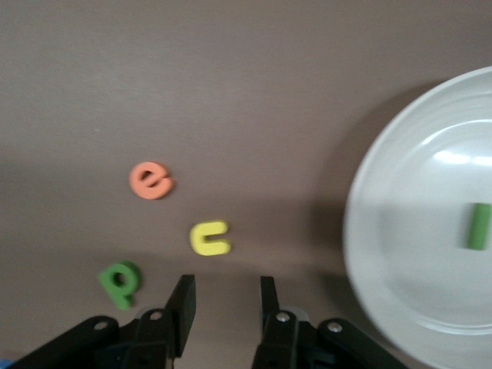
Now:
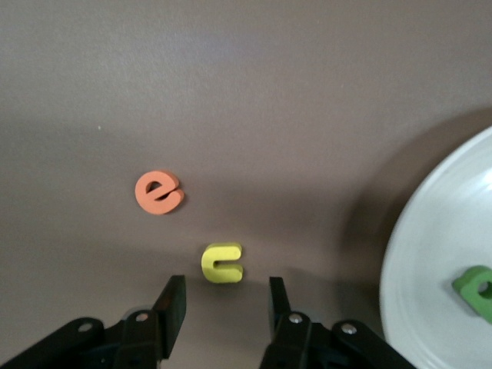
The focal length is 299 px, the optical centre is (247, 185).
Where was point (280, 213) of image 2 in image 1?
[257, 190]
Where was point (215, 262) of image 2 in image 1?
[204, 237]
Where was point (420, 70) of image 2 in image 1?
[362, 58]
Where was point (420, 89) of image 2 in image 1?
[364, 74]
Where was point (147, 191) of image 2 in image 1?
[141, 179]
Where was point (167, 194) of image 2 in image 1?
[159, 181]
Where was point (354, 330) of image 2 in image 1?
on the gripper
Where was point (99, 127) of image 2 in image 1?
[97, 130]
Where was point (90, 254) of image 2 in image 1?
[95, 241]
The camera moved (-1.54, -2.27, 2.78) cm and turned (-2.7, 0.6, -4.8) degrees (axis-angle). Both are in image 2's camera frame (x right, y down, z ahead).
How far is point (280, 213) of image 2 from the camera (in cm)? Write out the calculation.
In image 1: (257, 190)
Lens distortion: small
With the camera's turn undone = (257, 190) rotated by (2.7, -0.6, 4.8) degrees = (254, 177)
Shift in y = 177 − 213 = -36 px
Pixels from centre = 177 − 185 = -8 px
Depth = (focal length × move down − pixels from centre × move ahead) ÷ shift = (299 × (-2.27) − (-8) × 2.78) ÷ (-36) = (-678.73 − (-22.24)) ÷ (-36) = -656.49 ÷ (-36) = 18.2 cm
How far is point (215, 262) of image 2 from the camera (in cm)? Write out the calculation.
In image 1: (204, 237)
Lens distortion: small
With the camera's turn undone = (204, 237) rotated by (2.7, -0.6, 4.8) degrees = (198, 219)
Shift in y = 219 − 262 = -43 px
Pixels from centre = 219 − 185 = 34 px
Depth = (focal length × move down − pixels from centre × move ahead) ÷ shift = (299 × (-2.27) − 34 × 2.78) ÷ (-43) = (-678.73 − 94.52) ÷ (-43) = -773.25 ÷ (-43) = 18.0 cm
